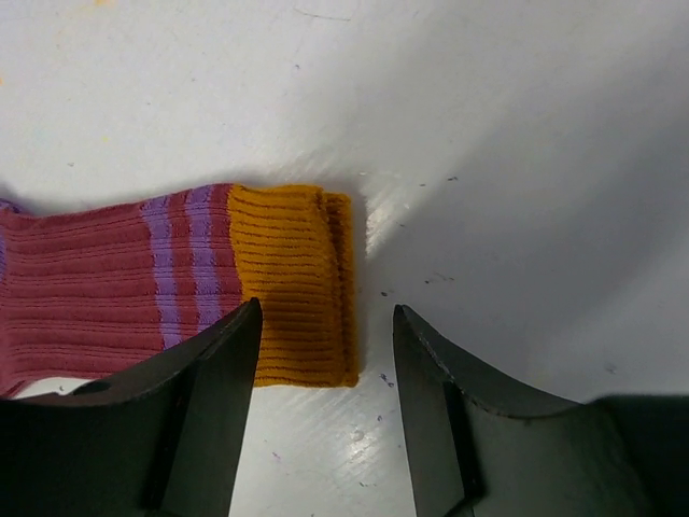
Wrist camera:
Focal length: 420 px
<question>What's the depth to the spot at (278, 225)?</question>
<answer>5.8 inches</answer>
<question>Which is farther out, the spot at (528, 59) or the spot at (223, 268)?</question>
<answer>the spot at (223, 268)</answer>
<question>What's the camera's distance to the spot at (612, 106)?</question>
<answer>4.8 inches</answer>
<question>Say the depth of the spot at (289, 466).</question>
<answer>7.0 inches</answer>
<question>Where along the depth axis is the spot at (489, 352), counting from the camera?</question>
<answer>5.7 inches</answer>
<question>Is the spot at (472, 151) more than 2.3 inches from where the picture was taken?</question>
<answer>yes</answer>
